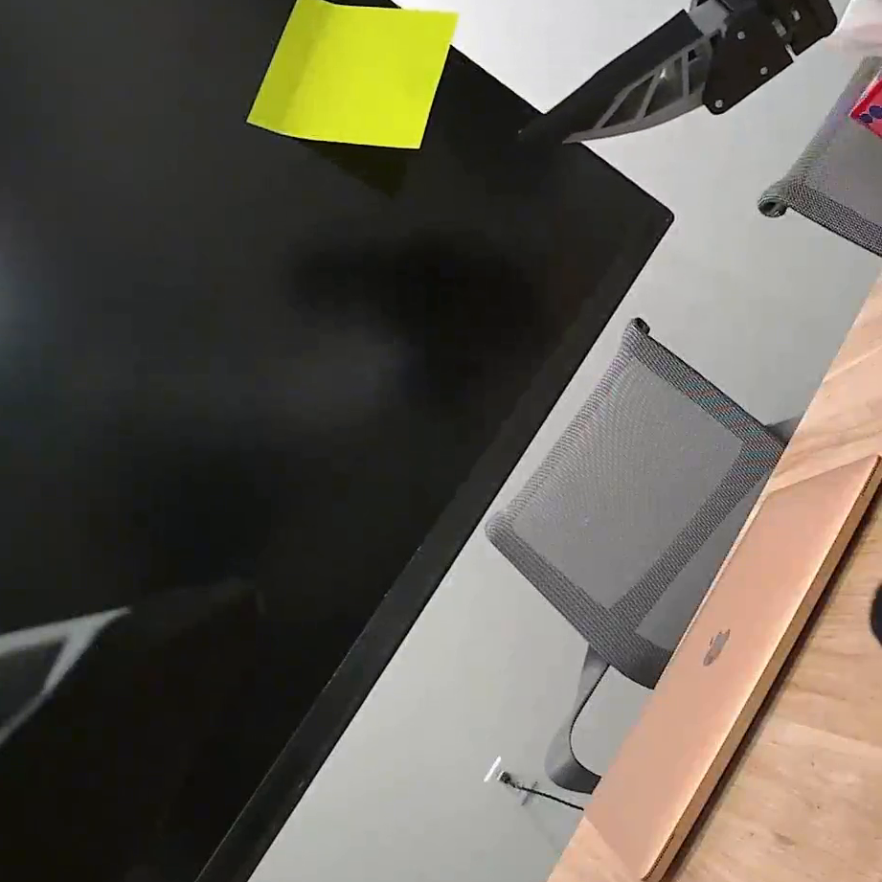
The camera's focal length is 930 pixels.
(1) Please check if the sticky note's width goes beyond 0.1 m.
Solution: no
(2) What's the z-distance of the sticky note from the camera (meters)?
Solution: 0.401
